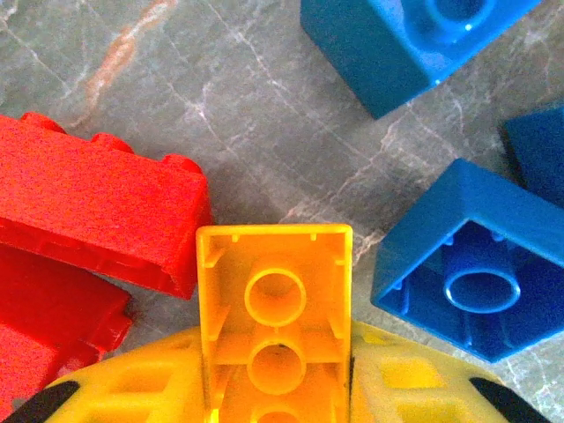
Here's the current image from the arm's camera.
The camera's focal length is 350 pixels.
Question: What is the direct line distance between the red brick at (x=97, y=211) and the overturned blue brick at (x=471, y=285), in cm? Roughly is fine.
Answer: 8 cm

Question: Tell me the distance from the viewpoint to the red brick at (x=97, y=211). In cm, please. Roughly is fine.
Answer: 7 cm

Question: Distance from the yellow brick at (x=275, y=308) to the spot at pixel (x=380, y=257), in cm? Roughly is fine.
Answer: 3 cm

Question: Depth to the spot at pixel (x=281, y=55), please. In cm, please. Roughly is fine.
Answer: 9 cm

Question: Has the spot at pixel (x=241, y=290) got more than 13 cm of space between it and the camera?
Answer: no

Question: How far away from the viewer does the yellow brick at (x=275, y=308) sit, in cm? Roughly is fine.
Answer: 8 cm

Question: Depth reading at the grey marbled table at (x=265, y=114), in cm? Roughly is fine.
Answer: 9 cm

